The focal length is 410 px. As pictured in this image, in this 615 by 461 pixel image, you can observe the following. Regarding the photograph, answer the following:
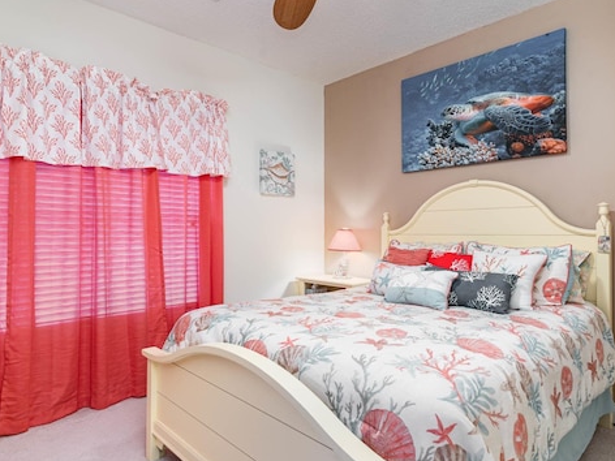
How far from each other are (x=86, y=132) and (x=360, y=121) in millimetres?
2294

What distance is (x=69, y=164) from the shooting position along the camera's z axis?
239cm

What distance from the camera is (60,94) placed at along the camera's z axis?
7.74 ft

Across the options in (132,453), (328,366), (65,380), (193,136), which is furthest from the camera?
(193,136)

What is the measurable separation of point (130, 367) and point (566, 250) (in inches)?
109

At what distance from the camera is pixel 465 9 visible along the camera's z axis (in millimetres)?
2719

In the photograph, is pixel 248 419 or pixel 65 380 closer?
pixel 248 419

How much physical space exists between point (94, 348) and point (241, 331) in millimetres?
1399

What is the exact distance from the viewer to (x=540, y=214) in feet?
8.67

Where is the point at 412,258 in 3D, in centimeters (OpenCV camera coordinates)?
(70, 19, 278)

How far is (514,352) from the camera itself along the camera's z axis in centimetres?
142

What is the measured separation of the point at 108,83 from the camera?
2561 millimetres

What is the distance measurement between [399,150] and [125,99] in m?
2.15

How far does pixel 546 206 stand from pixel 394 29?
161 cm

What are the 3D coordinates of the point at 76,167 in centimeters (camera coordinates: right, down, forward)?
(-143, -39, 244)

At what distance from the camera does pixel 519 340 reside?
154 cm

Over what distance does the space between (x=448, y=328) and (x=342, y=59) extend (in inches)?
101

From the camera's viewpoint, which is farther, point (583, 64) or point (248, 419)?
point (583, 64)

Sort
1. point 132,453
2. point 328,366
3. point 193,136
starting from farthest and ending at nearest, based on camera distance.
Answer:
1. point 193,136
2. point 132,453
3. point 328,366

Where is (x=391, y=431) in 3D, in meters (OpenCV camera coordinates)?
(0.22, 0.54, 1.09)

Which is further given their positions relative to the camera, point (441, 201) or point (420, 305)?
point (441, 201)

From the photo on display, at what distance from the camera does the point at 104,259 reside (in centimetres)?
256

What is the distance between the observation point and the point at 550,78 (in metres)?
2.65
